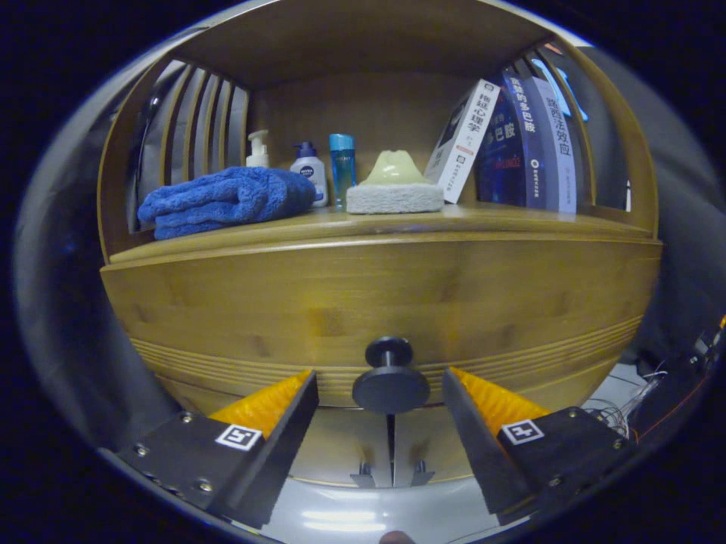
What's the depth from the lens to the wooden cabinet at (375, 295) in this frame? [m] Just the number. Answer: 0.130
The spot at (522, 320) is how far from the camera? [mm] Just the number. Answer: 132
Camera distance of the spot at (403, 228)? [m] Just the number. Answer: 0.121
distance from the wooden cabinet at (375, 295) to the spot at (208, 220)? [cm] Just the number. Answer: 16.9
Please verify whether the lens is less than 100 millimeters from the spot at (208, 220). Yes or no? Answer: no
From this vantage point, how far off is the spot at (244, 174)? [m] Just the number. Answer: 0.178
